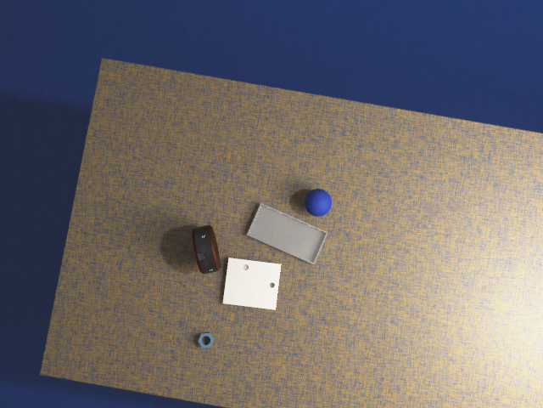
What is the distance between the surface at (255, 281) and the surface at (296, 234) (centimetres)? 12
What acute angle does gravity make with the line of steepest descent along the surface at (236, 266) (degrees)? 90
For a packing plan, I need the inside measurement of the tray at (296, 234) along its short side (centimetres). 6
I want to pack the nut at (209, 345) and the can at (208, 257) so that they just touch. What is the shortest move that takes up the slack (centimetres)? 11
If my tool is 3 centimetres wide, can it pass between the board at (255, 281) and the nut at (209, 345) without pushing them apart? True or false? True
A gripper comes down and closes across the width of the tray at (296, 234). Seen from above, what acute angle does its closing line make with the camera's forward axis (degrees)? 24
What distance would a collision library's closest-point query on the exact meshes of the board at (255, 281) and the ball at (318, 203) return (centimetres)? 11
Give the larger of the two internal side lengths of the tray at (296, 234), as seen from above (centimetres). 13
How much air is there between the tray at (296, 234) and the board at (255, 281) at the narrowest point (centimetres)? 2
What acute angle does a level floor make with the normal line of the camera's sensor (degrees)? 86
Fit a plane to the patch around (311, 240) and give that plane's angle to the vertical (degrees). 90
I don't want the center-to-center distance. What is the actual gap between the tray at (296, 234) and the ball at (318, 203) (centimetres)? 2
